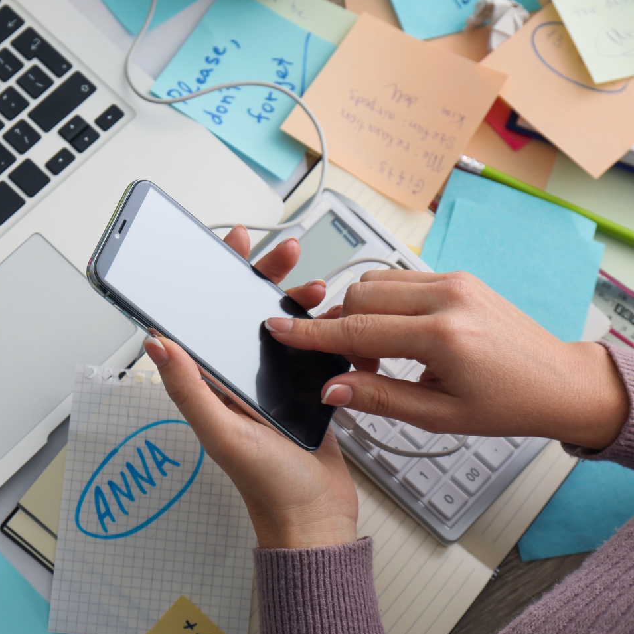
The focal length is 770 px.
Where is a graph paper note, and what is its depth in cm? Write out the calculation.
Pixel: (143, 518)
Edges: (109, 372), (165, 611)
Size in pixels = √((165 - 109)² + (611 - 372)²) = 245 px
Real size ≈ 11.4 cm
Distance from the camera = focal length · real size / size in pixels = 770 · 11.4 / 245 = 35.8 cm
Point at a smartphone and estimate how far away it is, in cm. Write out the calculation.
Pixel: (212, 311)
Edges: (115, 214), (328, 423)
Size in pixels = √((328 - 115)² + (423 - 214)²) = 298 px
Real size ≈ 12.9 cm
Distance from the camera = focal length · real size / size in pixels = 770 · 12.9 / 298 = 33.3 cm
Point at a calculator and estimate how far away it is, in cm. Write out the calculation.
Pixel: (396, 474)
Edges: (313, 208), (467, 526)
Size in pixels = √((467 - 313)² + (526 - 208)²) = 353 px
Real size ≈ 17.1 cm
Distance from the camera = focal length · real size / size in pixels = 770 · 17.1 / 353 = 37.3 cm
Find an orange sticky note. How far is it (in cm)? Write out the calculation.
Pixel: (395, 111)
Edges: (296, 106), (481, 119)
Size in pixels = √((481 - 296)² + (119 - 106)²) = 185 px
Real size ≈ 10.0 cm
Distance from the camera = focal length · real size / size in pixels = 770 · 10.0 / 185 = 41.6 cm
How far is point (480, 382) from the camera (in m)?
0.32
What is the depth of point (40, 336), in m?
0.36
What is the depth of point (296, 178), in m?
0.41
